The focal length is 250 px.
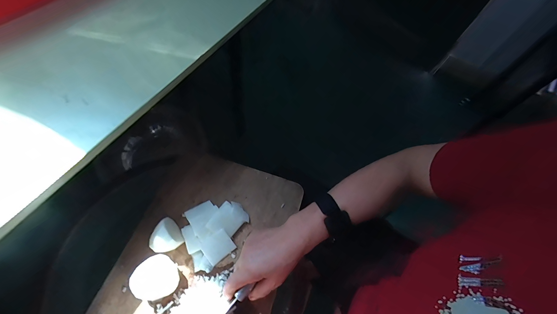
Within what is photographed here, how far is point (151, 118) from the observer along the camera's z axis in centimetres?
114.6

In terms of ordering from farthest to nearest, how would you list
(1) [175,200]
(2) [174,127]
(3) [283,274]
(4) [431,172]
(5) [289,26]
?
(2) [174,127]
(5) [289,26]
(1) [175,200]
(3) [283,274]
(4) [431,172]

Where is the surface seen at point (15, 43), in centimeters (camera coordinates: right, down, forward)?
(-46.6, -20.1, 43.5)

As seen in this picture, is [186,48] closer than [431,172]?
No

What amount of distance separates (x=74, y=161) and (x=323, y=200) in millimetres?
986

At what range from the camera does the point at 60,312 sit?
0.436m

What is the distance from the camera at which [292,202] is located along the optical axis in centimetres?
53.0

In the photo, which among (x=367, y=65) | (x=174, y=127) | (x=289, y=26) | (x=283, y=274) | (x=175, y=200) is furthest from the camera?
(x=174, y=127)

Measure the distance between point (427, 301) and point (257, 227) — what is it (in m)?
0.328

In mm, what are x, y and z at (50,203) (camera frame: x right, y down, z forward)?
(-424, 87, 457)

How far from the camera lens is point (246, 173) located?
21.51 inches

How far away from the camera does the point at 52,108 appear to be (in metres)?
0.363

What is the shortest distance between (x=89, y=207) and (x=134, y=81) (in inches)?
11.32

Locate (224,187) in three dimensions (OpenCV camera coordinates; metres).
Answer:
(-0.118, 0.065, 0.534)

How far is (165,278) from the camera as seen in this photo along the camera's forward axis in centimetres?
42.7

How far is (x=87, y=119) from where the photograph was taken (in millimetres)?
356

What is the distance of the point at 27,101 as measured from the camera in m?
0.363

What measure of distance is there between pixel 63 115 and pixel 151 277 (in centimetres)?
28.6

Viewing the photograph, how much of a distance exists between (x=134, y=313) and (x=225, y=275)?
159mm

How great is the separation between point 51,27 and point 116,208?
1.205ft

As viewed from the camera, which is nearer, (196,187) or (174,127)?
(196,187)

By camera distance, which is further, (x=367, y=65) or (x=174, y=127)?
(x=174, y=127)

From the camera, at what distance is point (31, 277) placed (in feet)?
1.385
